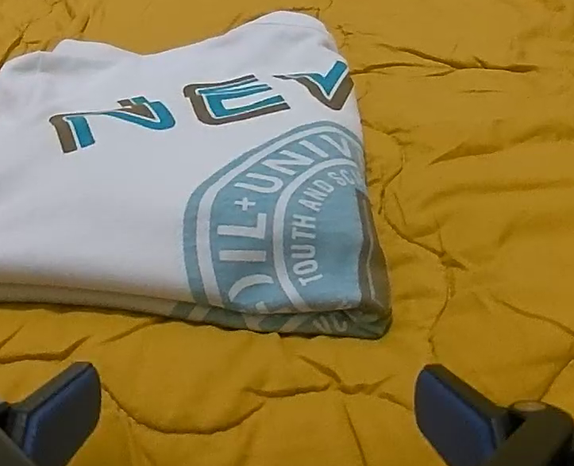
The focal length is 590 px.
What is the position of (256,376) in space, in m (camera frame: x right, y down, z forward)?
(-0.011, 0.054, 0.218)

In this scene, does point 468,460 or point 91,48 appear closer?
point 468,460

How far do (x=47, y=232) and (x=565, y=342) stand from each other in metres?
0.22

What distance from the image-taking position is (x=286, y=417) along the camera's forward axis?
201 mm

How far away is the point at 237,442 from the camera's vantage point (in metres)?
0.20

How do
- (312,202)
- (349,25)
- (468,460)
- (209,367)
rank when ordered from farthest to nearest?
(349,25) > (312,202) > (209,367) > (468,460)

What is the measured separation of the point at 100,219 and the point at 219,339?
0.08m

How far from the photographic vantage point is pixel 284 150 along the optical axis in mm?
303

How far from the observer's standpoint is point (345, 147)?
1.026 ft

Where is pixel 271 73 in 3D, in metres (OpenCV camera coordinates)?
(-0.011, -0.116, 0.420)

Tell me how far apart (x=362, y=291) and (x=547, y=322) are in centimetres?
7.8

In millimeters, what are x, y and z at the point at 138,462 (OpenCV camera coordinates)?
(-51, 79, 188)

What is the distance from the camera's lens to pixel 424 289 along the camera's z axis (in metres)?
0.26

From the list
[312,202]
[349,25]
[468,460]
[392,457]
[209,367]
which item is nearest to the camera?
[468,460]

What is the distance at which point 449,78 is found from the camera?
45.1 cm

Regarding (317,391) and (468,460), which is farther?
(317,391)

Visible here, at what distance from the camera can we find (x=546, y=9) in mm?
574

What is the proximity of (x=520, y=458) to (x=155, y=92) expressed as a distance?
380 mm

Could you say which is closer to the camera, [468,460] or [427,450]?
[468,460]

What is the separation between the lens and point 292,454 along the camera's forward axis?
0.19 m

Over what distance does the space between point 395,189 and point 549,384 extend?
157 mm

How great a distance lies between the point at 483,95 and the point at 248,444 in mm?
331

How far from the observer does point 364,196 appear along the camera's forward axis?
287 mm
